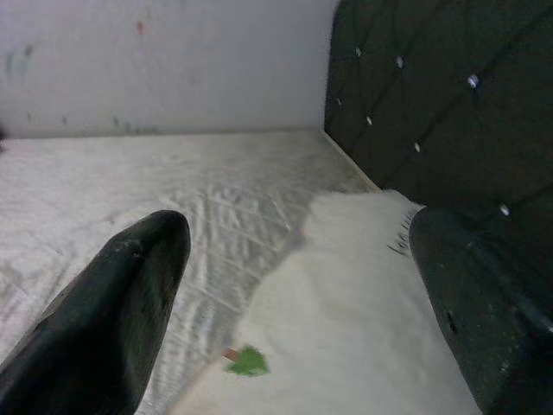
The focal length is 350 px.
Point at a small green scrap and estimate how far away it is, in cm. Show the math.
Position in the image: (250, 360)
Endpoints: (246, 346), (246, 375)
Apparent size = 375 - 346 = 29 px
Actual size ~ 3.2 cm
Depth = focal length * actual size / apparent size = 350 * 3.2 / 29 = 38.6 cm
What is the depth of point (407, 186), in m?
0.86
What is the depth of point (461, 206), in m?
0.67
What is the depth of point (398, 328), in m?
0.38
